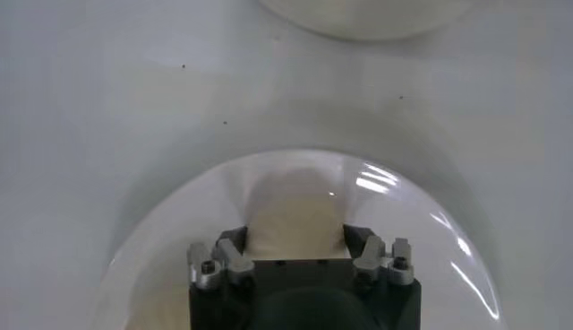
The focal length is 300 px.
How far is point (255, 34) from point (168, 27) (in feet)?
0.249

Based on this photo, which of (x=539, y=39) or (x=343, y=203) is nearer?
(x=343, y=203)

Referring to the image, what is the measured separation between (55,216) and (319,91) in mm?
243

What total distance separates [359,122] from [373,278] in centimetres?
15.1

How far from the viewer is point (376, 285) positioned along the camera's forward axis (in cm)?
14.8

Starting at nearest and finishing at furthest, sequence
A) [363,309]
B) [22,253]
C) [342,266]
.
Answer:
1. [363,309]
2. [342,266]
3. [22,253]

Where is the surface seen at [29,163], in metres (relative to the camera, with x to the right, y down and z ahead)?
(-0.213, -0.004, 0.242)

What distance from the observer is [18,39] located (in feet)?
0.816

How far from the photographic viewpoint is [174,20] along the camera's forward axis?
25.9cm

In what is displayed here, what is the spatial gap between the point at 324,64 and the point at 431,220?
16.2 centimetres

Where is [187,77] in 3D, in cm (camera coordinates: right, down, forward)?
(-8.9, -7.9, 25.7)

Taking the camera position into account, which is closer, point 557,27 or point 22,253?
point 22,253

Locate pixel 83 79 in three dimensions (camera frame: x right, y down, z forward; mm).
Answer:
(-175, -76, 250)

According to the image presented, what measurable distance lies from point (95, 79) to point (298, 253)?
0.224m

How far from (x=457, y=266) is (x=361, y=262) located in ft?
0.442

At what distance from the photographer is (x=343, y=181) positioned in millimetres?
243

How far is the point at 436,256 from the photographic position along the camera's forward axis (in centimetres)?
24.4

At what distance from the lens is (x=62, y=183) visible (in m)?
0.242

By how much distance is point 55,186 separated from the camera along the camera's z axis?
24.2 centimetres

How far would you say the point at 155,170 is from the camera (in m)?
0.249

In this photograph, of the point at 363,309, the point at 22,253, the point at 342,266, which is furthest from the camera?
the point at 22,253

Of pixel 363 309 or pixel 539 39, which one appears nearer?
pixel 363 309

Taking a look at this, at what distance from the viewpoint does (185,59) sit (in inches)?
10.14
